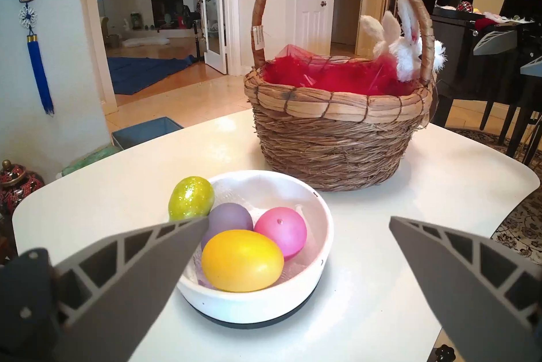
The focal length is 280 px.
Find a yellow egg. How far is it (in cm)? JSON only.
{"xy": [241, 261], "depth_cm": 16.8}
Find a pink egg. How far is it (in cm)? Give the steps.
Position in the image: (279, 224)
Endpoints: (266, 212), (303, 247)
Apparent size = sqrt((303 - 266)^2 + (247 - 212)^2) = 51 px
Physical size ≈ 3.8 cm
Depth = focal length * physical size / apparent size = 280 * 3.8 / 51 = 20.9 cm
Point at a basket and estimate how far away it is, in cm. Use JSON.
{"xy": [335, 140], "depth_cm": 29.3}
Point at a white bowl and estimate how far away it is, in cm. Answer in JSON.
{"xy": [259, 190], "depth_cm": 28.2}
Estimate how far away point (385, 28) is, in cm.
36.1
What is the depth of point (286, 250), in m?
0.197
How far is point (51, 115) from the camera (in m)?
1.079
